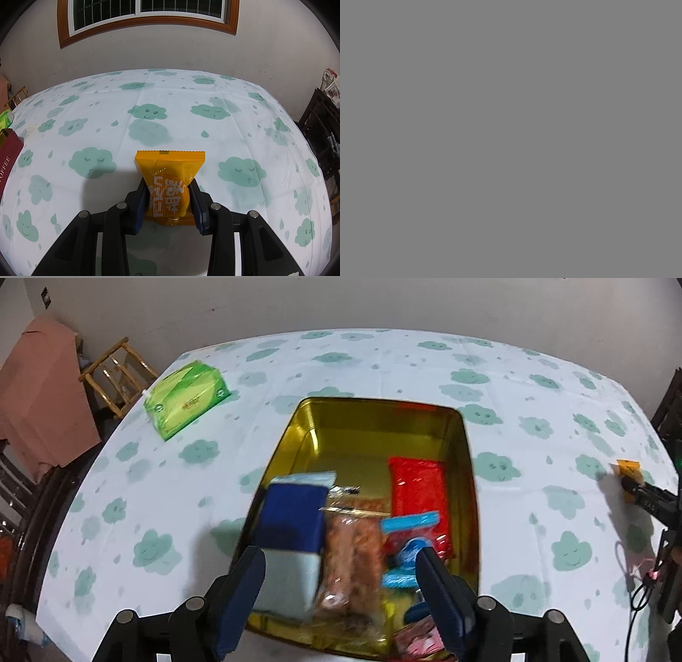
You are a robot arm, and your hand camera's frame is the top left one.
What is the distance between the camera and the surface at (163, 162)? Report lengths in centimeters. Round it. 11cm
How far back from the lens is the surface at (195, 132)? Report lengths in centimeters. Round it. 18cm
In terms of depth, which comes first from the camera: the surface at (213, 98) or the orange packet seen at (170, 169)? the orange packet seen at (170, 169)
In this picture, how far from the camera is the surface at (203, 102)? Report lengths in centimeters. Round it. 24cm
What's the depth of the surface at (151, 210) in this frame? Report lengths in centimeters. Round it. 9cm
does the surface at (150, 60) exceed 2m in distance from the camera nope
